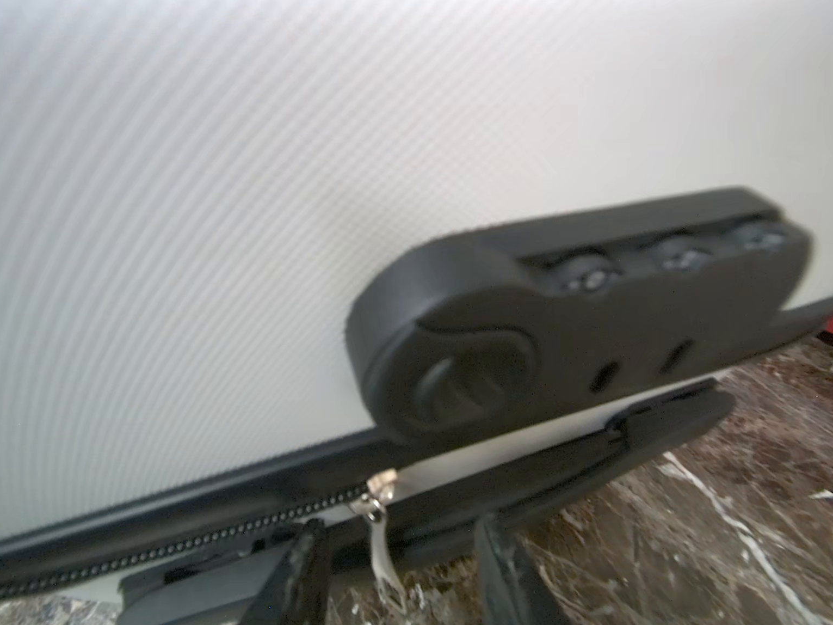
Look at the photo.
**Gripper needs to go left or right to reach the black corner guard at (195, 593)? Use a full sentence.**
To bring the tool in line with the black corner guard at (195, 593), nudge it left.

